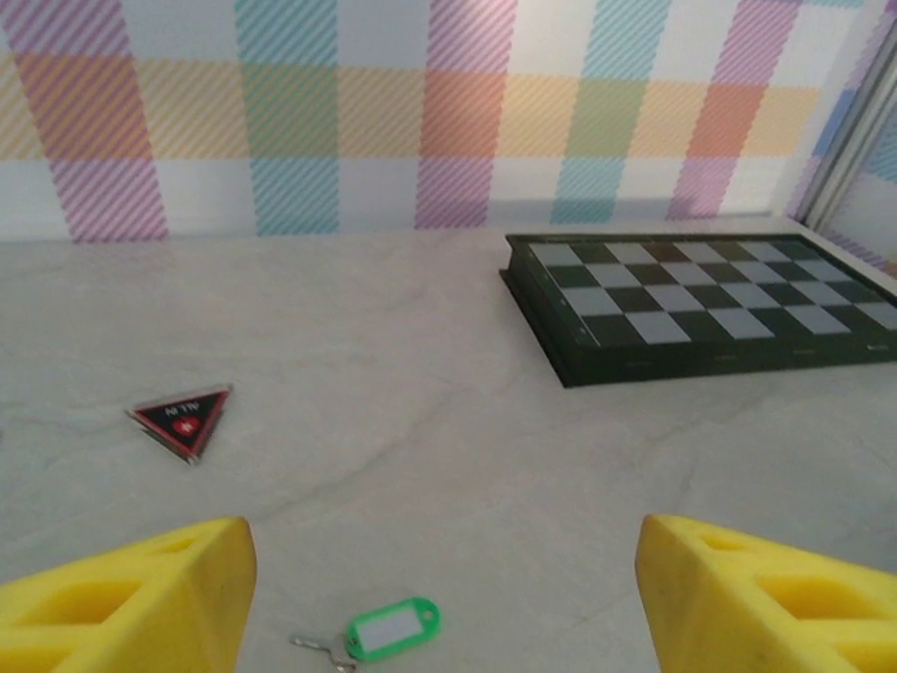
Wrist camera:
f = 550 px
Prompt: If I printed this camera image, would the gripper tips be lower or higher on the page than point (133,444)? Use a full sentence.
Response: The gripper tips are lower in the camera image.

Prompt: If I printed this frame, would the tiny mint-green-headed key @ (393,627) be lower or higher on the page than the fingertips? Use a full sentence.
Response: The tiny mint-green-headed key @ (393,627) is lower in the frame.

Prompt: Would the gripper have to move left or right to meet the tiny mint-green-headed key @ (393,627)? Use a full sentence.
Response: Aligning the TCP with the tiny mint-green-headed key @ (393,627) requires a shift to the left.

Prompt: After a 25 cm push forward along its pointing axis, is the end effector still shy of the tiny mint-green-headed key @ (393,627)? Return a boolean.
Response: false

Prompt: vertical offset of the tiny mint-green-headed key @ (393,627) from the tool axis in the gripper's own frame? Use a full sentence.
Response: For the arm to point straight at the tiny mint-green-headed key @ (393,627), its up/down shift in the gripper's frame is 17.3 cm down.

